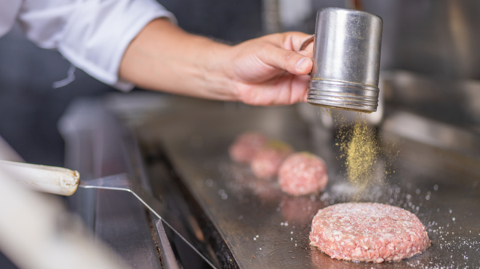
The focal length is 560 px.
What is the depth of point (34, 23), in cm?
73.3
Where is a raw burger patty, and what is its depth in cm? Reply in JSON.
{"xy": [368, 232], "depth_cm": 51.6}
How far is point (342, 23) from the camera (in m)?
0.491
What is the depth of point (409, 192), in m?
0.642
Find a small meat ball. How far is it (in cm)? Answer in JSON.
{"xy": [303, 174], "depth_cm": 68.0}
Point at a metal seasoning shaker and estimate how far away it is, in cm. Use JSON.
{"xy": [346, 60], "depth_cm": 49.6}
